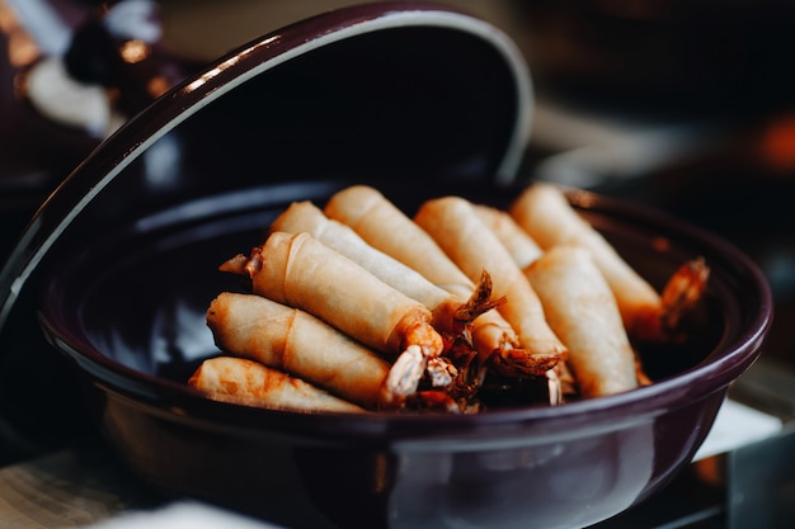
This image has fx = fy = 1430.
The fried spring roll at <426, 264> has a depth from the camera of 52.4 cm.
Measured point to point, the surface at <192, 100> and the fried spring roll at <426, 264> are 10.7 cm apart.
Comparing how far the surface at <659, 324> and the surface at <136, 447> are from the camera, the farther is the surface at <659, 324>.
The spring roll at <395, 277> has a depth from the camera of 49.6 cm.
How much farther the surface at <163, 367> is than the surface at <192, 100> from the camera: 8.4 cm.
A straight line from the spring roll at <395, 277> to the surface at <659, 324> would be 12.2 cm long.
